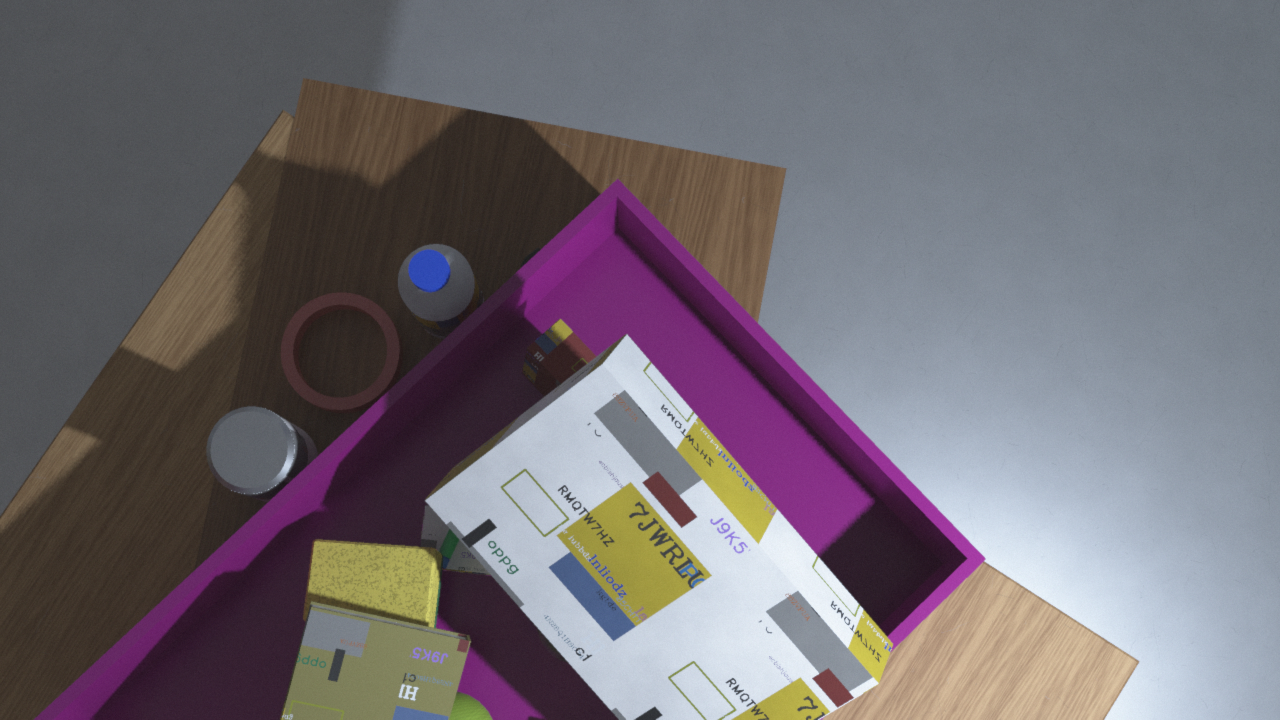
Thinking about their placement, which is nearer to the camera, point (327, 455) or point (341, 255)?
point (327, 455)

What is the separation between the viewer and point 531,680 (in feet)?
5.07

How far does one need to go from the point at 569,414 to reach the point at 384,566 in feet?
0.75

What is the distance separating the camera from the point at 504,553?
141.2 centimetres

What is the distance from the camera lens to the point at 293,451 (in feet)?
4.77

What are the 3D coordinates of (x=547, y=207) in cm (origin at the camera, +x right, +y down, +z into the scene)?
(-7.7, -12.6, 160.0)

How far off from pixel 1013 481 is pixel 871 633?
888mm

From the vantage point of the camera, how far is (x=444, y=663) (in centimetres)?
142.2

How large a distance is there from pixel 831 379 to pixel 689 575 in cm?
91.0

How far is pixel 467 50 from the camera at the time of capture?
2305 millimetres

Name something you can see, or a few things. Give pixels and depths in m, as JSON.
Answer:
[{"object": "can", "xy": [258, 452], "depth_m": 1.450}]

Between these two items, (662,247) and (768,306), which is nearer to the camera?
(662,247)

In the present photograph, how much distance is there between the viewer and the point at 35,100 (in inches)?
90.41

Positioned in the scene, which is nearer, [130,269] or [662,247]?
[662,247]

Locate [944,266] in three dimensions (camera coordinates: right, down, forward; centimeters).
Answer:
(35.8, -11.0, 227.0)

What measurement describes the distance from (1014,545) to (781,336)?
360 millimetres

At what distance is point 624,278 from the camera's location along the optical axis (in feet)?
5.21

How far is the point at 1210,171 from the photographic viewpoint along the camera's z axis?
2.29m
